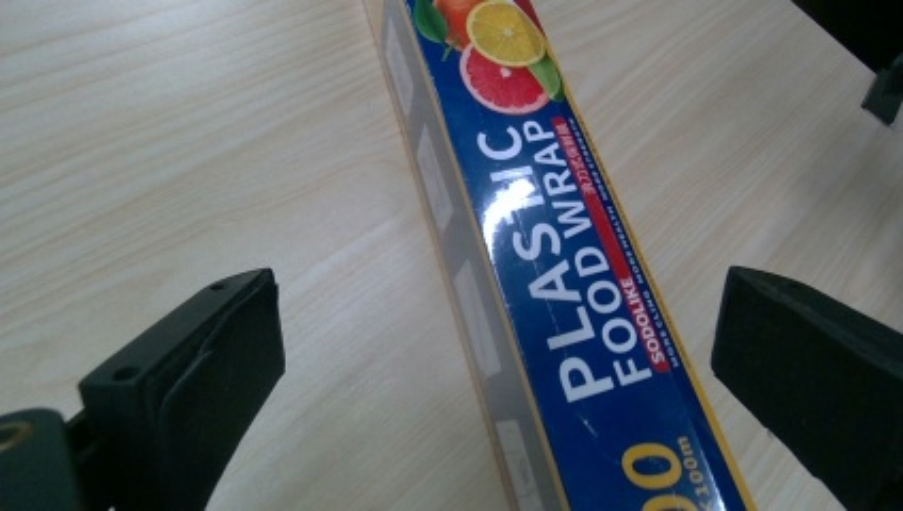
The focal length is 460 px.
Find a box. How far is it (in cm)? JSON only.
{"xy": [610, 441], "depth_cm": 11.6}
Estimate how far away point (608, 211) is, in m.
0.141
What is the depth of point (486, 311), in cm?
14.1
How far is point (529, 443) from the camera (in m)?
0.128
